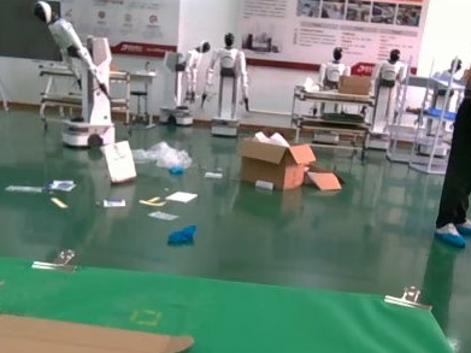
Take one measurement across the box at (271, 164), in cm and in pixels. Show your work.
Actual size ≈ 60.1 cm
Endpoints: (242, 161), (305, 168)
Size in pixels = √((305 - 242)² + (168 - 161)²) = 63 px
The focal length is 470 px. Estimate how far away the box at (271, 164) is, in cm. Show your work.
Distance from the camera = focal length · actual size / size in pixels = 470 · 60.1 / 63 = 448.4 cm
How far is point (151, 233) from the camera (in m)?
3.091
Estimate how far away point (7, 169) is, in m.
4.144
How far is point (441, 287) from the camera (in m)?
2.656
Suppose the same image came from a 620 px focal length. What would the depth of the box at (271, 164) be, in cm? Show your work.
Distance from the camera = focal length · actual size / size in pixels = 620 · 60.1 / 63 = 591.5 cm
